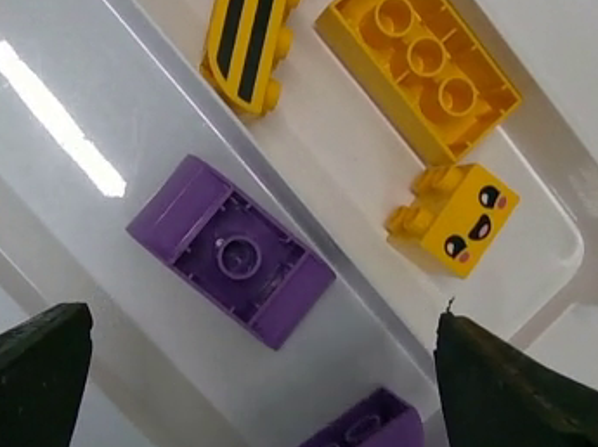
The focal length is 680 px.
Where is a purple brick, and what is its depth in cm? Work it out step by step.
Location: (203, 227)
Edges: (159, 191), (306, 312)
Size in pixels = √((306 - 159)² + (312 - 191)²) = 190 px
Physical size ≈ 5.9 cm
Distance from the camera = focal length × physical size / size in pixels = 680 × 5.9 / 190 = 21.1 cm
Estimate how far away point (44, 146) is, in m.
0.21
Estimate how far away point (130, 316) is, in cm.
22.0
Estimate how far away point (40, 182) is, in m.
0.21
